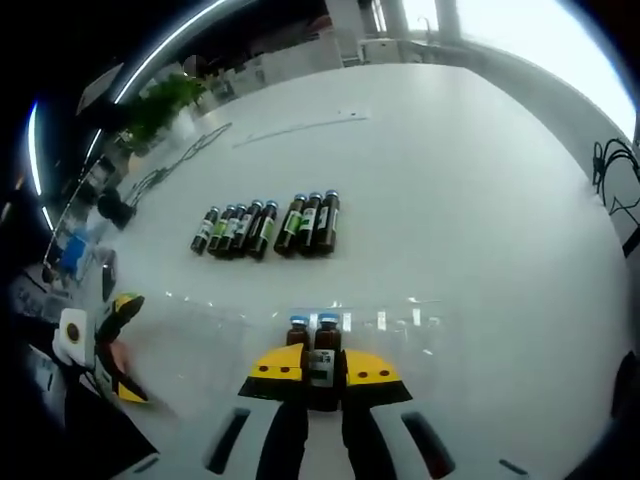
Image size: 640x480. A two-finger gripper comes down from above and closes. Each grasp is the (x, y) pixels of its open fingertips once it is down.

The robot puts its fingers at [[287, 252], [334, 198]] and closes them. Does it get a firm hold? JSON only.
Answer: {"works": false, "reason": "too_narrow"}

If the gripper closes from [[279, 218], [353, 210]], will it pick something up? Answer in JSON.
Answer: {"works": true}

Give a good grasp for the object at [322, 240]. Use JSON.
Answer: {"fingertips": [[278, 225], [349, 221]]}

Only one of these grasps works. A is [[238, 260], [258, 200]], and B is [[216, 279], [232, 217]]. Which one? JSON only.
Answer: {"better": "A", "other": "finger_hits_object"}

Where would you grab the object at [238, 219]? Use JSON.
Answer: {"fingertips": [[223, 261], [264, 201]]}

